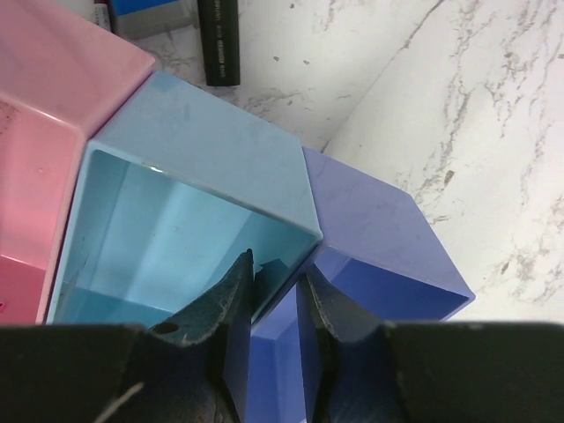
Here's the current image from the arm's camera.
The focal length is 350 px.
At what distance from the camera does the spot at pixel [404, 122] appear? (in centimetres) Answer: 28.8
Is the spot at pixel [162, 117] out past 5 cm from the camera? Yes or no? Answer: yes
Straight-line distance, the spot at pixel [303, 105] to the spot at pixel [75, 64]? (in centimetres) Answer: 18.2
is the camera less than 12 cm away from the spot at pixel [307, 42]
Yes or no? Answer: no
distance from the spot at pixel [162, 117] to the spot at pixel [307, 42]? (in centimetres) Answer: 17.5
